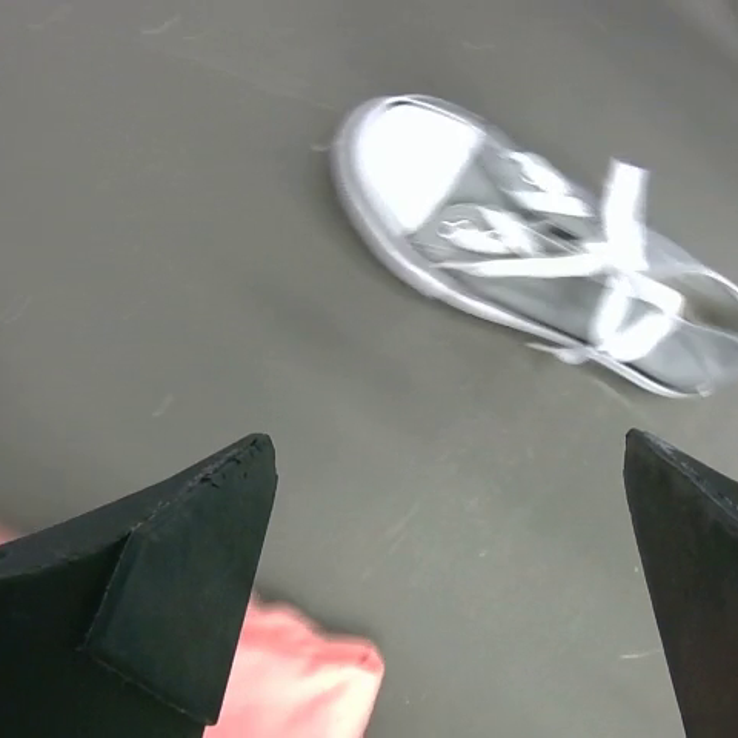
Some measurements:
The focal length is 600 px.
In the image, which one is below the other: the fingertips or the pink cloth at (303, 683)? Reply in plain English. The pink cloth at (303, 683) appears below the fingertips in the image.
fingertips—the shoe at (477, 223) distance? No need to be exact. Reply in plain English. Estimated at 19 centimetres.
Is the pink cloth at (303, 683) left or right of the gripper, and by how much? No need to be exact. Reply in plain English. Around 7 centimetres to the left.
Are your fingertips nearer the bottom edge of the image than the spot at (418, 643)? No.
